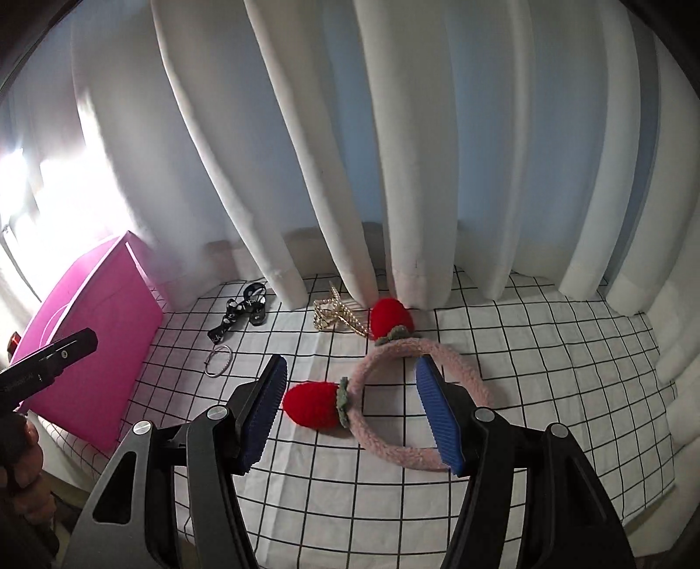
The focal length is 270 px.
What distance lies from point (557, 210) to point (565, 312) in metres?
0.15

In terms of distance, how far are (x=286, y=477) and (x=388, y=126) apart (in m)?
0.35

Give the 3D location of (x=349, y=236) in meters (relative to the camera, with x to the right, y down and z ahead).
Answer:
(-0.001, -0.072, 0.302)

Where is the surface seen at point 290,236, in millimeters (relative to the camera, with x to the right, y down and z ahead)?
(-95, -98, 407)

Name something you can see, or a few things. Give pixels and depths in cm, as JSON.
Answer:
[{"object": "pink fuzzy headband", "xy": [460, 363], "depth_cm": 27.3}]

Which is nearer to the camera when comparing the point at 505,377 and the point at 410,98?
the point at 410,98

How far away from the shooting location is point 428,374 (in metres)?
0.10

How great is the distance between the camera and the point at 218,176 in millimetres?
252

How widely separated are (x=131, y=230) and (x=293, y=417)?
0.39m

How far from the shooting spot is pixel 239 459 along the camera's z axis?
0.203 feet

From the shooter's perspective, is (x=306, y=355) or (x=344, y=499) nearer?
(x=344, y=499)

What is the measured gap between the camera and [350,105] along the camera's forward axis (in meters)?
0.27

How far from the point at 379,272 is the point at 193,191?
0.34 m

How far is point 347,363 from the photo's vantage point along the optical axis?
1.063 feet

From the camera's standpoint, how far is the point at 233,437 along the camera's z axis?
69 mm

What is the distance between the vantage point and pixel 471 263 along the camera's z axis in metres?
0.37

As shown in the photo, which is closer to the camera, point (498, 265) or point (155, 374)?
point (498, 265)

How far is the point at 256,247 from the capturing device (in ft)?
1.06
